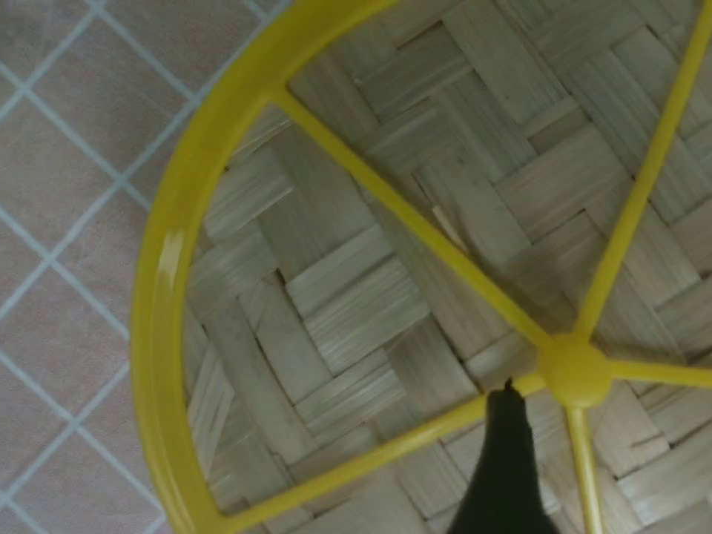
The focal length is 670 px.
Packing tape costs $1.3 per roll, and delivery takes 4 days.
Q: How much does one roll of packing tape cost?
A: One roll of packing tape costs $1.3.
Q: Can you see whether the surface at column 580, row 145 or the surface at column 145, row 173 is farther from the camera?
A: The surface at column 145, row 173
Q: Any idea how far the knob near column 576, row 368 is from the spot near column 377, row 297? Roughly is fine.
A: About 60mm
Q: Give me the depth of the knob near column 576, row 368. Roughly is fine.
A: About 180mm
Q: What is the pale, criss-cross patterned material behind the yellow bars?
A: A weave of flat, straw-coloured strips
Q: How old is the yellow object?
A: The photo can't show that.
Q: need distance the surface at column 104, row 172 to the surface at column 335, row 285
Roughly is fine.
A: About 87mm
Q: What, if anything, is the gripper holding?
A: It doesn't appear to be holding anything, though its dark tip is over or near a yellow bar.
